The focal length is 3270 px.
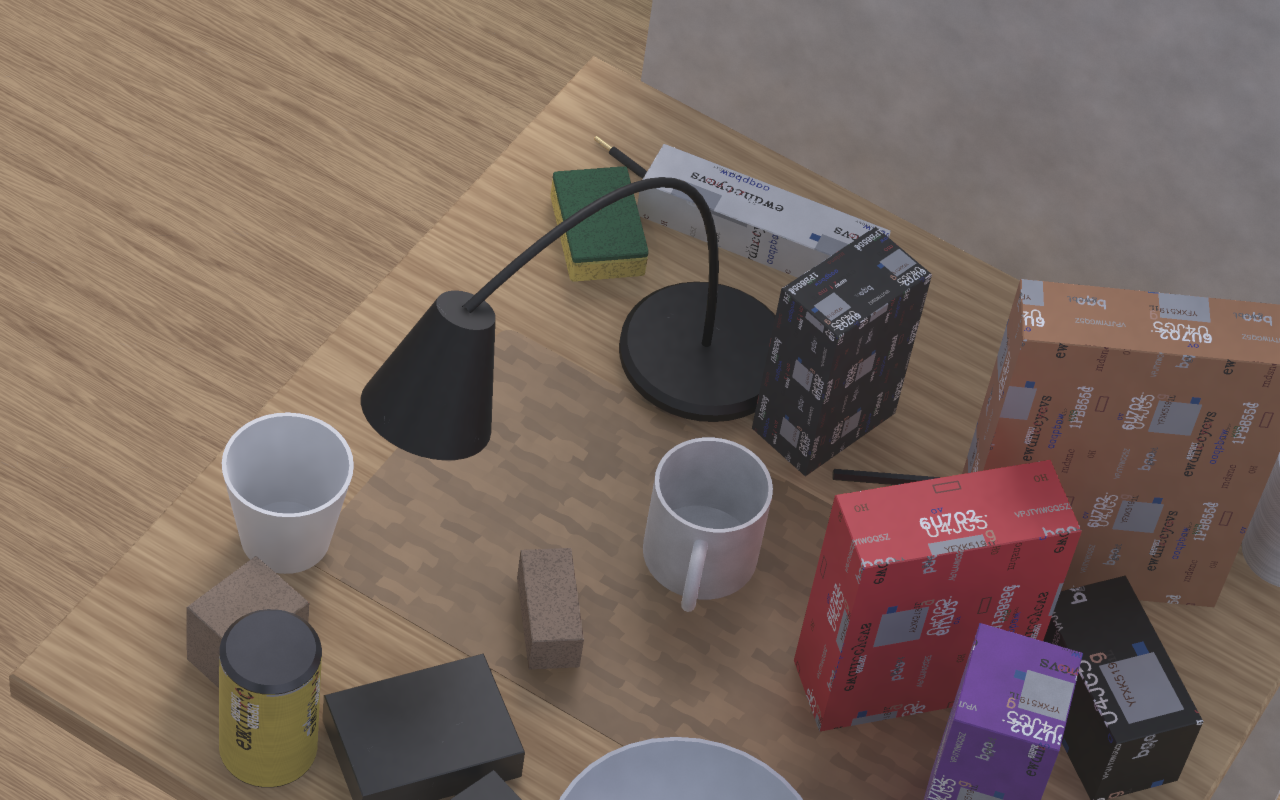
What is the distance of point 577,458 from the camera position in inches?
93.88

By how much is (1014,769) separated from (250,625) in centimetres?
50.1

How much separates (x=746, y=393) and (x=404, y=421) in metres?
0.379

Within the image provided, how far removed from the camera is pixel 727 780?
2199 millimetres

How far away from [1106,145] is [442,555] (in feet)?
2.101

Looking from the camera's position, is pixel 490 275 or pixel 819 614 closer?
pixel 819 614

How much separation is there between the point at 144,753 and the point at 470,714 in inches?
8.67

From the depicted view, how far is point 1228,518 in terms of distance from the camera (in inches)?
89.60

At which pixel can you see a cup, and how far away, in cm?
(287, 488), 232.0 cm

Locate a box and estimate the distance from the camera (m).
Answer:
[1121,693], 2.211 m

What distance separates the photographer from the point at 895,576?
2124 millimetres

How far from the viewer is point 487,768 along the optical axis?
2185 mm

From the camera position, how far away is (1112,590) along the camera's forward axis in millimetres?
2264

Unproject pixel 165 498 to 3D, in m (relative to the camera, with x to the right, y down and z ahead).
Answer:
(-0.506, 0.105, 3.481)

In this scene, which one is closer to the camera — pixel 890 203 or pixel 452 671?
pixel 452 671

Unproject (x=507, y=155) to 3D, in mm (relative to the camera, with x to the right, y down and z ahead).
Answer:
(-104, -192, 2565)

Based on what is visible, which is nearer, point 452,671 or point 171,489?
point 452,671

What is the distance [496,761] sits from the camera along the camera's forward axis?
7.159 feet

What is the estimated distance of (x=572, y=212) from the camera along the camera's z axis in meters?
2.496
